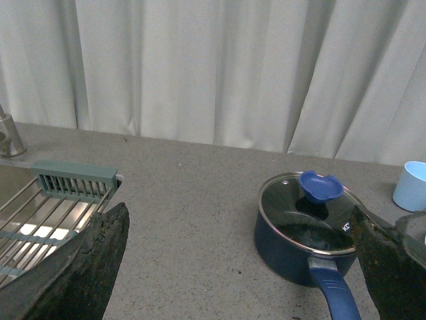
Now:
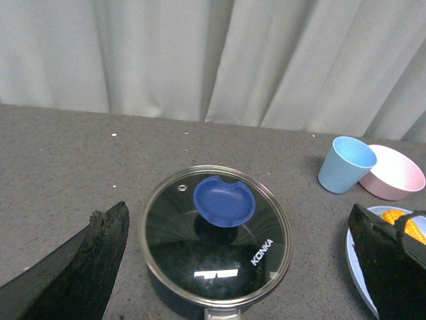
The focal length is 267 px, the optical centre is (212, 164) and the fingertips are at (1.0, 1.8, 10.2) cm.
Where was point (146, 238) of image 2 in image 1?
[263, 209]
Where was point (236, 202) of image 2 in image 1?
[329, 187]
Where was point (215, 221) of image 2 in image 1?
[315, 195]
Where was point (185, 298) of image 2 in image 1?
[295, 245]
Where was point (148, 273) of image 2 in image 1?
[256, 247]
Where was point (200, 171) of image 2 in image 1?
[296, 175]
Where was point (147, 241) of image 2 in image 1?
[264, 211]
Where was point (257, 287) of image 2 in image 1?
[348, 245]
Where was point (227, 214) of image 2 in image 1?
[323, 192]
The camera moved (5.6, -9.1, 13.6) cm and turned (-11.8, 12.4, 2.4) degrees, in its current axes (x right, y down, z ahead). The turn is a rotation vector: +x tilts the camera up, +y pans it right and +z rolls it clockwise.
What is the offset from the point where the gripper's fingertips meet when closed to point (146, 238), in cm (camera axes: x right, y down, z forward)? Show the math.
In image 1: (263, 209)
Lens distortion: small
Corrected for the turn = (263, 209) rotated by (11.8, -12.4, -2.4) degrees = (205, 152)
Parallax in y = 152 − 238 = -86 px
Pixels from centre = 152 − 164 = -12 px
Depth = (focal length × move down − pixels from centre × move ahead) / parallax = (267 × (-9.1) − (-12) × 13.6) / (-86) = (-2429.7 − (-163.2)) / (-86) = -2266.5 / (-86) = 26.4 cm
Right of the camera = (x − centre x) × depth / focal length = (146 − 212) × 26.4 / 267 = -6.5 cm
Down from the camera = (y − centre y) × depth / focal length = (238 − 164) × 26.4 / 267 = 7.3 cm
From the fingertips = (right, down, depth) − fingertips = (-6.5, 7.3, 26.4) − (1.0, 1.8, 10.2) = (-7.5, 5.5, 16.2) cm
Between the fingers? no
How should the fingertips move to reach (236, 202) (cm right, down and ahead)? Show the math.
In image 1: (329, 187)
Lens distortion: small
Corrected for the turn = (329, 187) rotated by (11.8, -12.4, -2.4) degrees = (265, 128)
Parallax in y = 128 − 202 = -74 px
Pixels from centre = 128 − 164 = -36 px
Depth = (focal length × move down − pixels from centre × move ahead) / parallax = (267 × (-9.1) − (-36) × 13.6) / (-74) = (-2429.7 − (-489.6)) / (-74) = -1940.1 / (-74) = 26.2 cm
Right of the camera = (x − centre x) × depth / focal length = (236 − 212) × 26.2 / 267 = 2.4 cm
Down from the camera = (y − centre y) × depth / focal length = (202 − 164) × 26.2 / 267 = 3.7 cm
From the fingertips = (right, down, depth) − fingertips = (2.4, 3.7, 26.2) − (1.0, 1.8, 10.2) = (1.4, 1.9, 16.0) cm
Between the fingers? no
